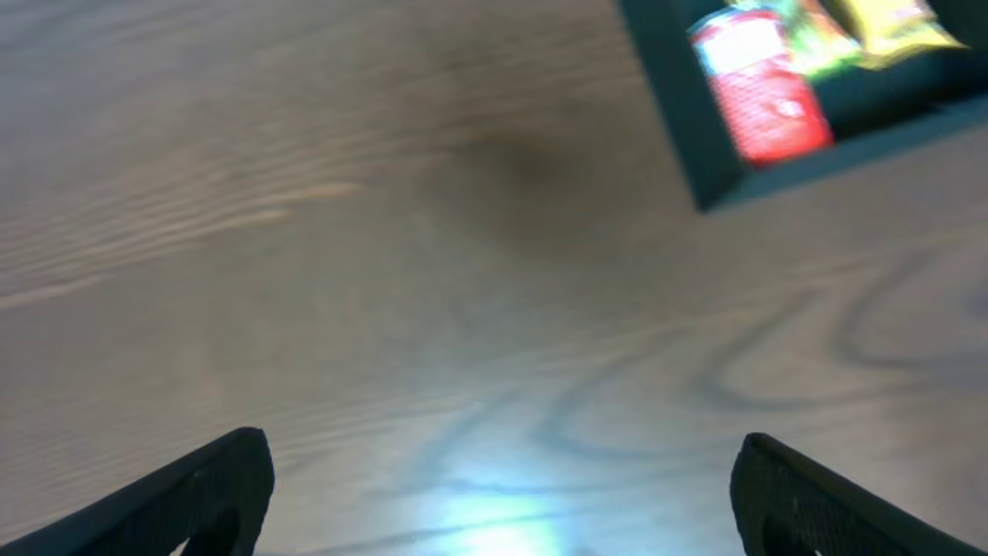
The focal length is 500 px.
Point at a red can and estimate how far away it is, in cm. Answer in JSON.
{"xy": [763, 91], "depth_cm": 29.6}
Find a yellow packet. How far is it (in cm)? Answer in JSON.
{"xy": [900, 31], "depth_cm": 33.3}
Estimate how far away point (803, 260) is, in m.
0.349
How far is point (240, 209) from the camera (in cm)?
39.4
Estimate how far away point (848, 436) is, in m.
0.329
